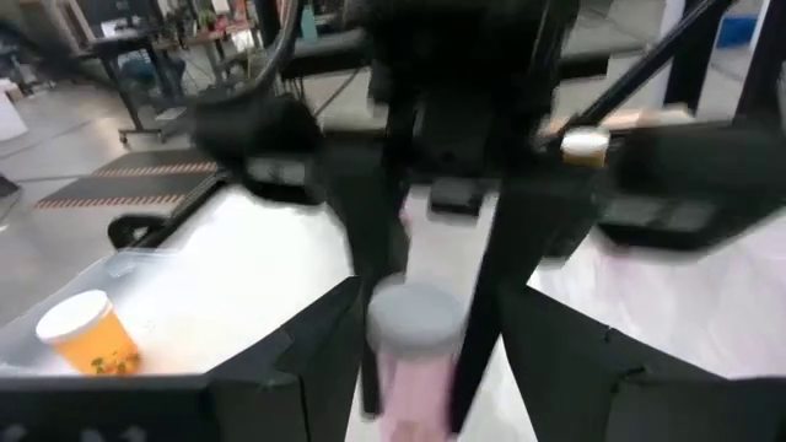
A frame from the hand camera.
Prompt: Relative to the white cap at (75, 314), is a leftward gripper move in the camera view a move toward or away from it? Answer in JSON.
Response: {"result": "toward"}

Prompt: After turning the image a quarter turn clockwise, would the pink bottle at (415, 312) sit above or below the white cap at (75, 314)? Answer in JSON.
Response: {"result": "below"}

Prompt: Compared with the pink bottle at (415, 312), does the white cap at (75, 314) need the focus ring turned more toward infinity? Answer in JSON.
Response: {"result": "yes"}

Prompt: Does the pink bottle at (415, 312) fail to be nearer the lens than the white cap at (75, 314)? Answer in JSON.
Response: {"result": "no"}

